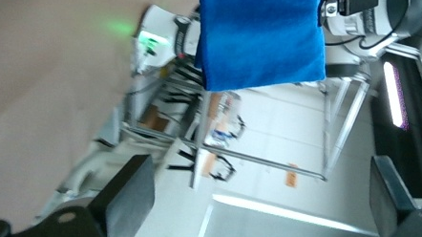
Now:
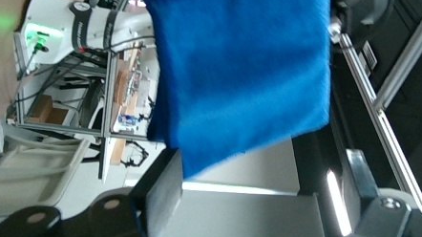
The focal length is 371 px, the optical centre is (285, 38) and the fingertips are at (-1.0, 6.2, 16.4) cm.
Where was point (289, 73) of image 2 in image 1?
[284, 23]
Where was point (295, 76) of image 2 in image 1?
[288, 27]
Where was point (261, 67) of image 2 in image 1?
[263, 15]
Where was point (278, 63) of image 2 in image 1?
[275, 15]
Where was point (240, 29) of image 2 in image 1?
out of view
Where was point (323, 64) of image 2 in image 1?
[313, 25]
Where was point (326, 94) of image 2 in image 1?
[319, 52]
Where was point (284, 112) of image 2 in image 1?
[286, 61]
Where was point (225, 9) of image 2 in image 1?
out of view
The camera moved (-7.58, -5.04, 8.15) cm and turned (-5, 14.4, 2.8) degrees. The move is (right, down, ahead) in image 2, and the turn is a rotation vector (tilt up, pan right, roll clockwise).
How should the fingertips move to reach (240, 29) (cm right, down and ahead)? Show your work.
In image 1: out of view, so can't triangulate
Depth ≈ 20.2 cm
Right of the camera = (x - centre x) × depth / focal length = (240 - 285) × 20.2 / 371 = -2.5 cm
Down from the camera = (y - centre y) × depth / focal length = (29 - 38) × 20.2 / 371 = -0.5 cm
Offset = (right, down, depth) - fingertips = (-2.5, -0.5, 20.2) - (-1.0, 6.2, 16.4) = (-1.5, -6.7, 3.8) cm
Would the fingertips close on that exact spot? no
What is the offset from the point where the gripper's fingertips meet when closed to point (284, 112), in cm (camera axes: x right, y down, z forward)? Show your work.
In image 1: (286, 61)
Lens distortion: small
Corrected for the turn = (286, 61) rotated by (5, -14.4, -2.8) degrees = (191, 31)
Disparity in x = 191 - 284 = -93 px
Pixels from centre = 191 - 285 = -94 px
Depth = (focal length × move right - pixels from centre × move ahead) / disparity = (371 × (-7.58) - (-94) × 8.15) / (-93) = (-2812.18 - (-766.1)) / (-93) = -2046.08 / (-93) = 22.0 cm
Right of the camera = (x - centre x) × depth / focal length = (284 - 285) × 22.0 / 371 = -0.1 cm
Down from the camera = (y - centre y) × depth / focal length = (112 - 38) × 22.0 / 371 = 4.4 cm
Offset = (right, down, depth) - fingertips = (-0.1, 4.4, 22.0) - (-1.0, 6.2, 16.4) = (0.9, -1.8, 5.6) cm
Would the fingertips close on that exact spot? no
